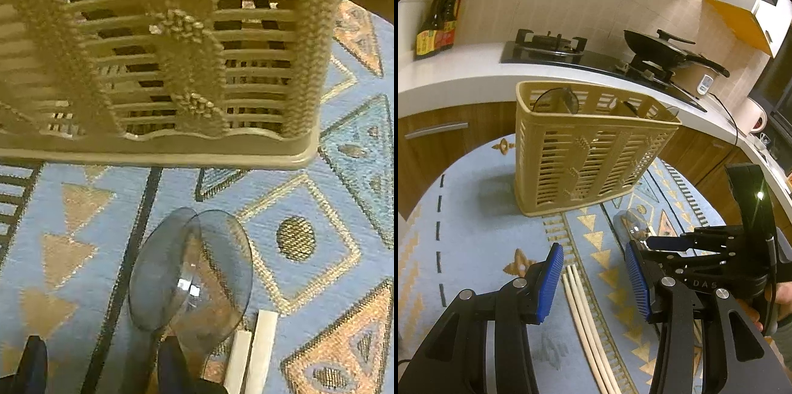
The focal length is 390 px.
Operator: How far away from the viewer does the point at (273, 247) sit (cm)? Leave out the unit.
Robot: 16.0
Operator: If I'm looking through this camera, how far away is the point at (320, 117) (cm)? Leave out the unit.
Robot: 19.1
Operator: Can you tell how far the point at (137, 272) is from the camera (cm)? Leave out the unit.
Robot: 15.9
